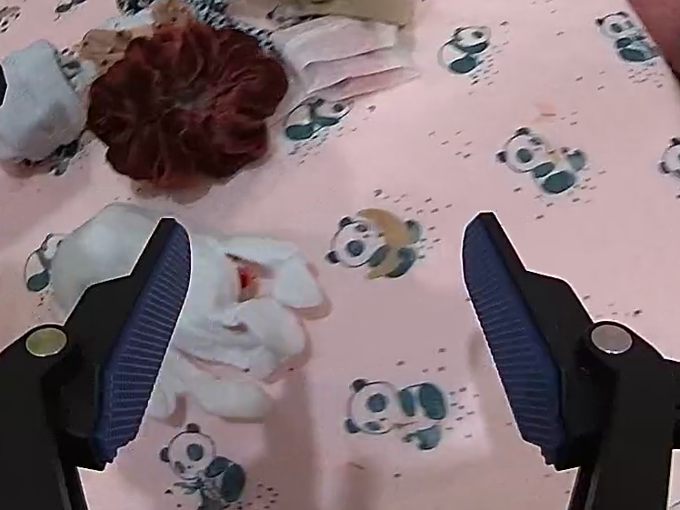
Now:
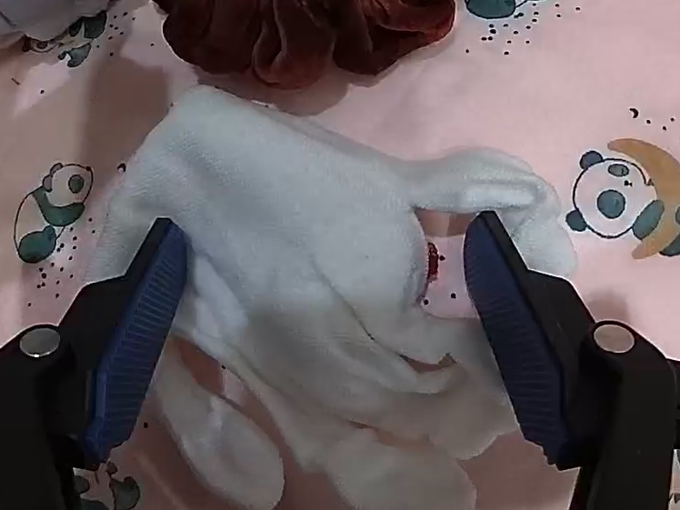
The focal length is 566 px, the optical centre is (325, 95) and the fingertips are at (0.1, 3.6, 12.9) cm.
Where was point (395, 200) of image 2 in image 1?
[220, 246]
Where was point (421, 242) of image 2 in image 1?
[234, 273]
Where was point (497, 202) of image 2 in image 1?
[270, 257]
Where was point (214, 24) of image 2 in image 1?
[130, 155]
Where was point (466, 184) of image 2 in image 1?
[254, 249]
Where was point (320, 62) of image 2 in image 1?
[189, 173]
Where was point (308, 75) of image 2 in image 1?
[187, 180]
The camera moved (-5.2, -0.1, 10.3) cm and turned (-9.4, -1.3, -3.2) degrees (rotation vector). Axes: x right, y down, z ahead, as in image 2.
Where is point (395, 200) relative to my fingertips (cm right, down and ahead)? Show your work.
Match in image 1: (220, 246)
Lens distortion: small
With the camera's turn undone = (220, 246) rotated by (9.4, 1.3, 3.2) degrees = (231, 144)
Parallax in x = 231 - 395 = -164 px
Pixels from centre = 231 - 325 = -94 px
Depth = (focal length * move right - pixels from centre * move ahead) / parallax = (566 * (-5.2) - (-94) * 10.3) / (-164) = (-2943.2 - (-968.2)) / (-164) = -1975 / (-164) = 12.0 cm
Right of the camera = (x - centre x) * depth / focal length = (395 - 325) * 12.0 / 566 = 1.5 cm
Down from the camera = (y - centre y) * depth / focal length = (200 - 95) * 12.0 / 566 = 2.2 cm
From the fingertips = (right, down, depth) - fingertips = (1.5, 2.2, 12.0) - (0.1, 3.6, 12.9) = (1.4, -1.4, -0.9) cm
Between the fingers? maybe
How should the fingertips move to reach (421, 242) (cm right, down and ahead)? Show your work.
Match in image 1: (234, 273)
Lens distortion: small
With the camera's turn undone = (234, 273) rotated by (9.4, 1.3, 3.2) degrees = (243, 170)
Parallax in x = 243 - 421 = -178 px
Pixels from centre = 243 - 325 = -82 px
Depth = (focal length * move right - pixels from centre * move ahead) / parallax = (566 * (-5.2) - (-82) * 10.3) / (-178) = (-2943.2 - (-844.6)) / (-178) = -2098.6 / (-178) = 11.8 cm
Right of the camera: about 2.1 cm
Down from the camera: about 3.2 cm
From the fingertips = (right, down, depth) - fingertips = (2.1, 3.2, 11.8) - (0.1, 3.6, 12.9) = (2.0, -0.4, -1.1) cm
Between the fingers? yes
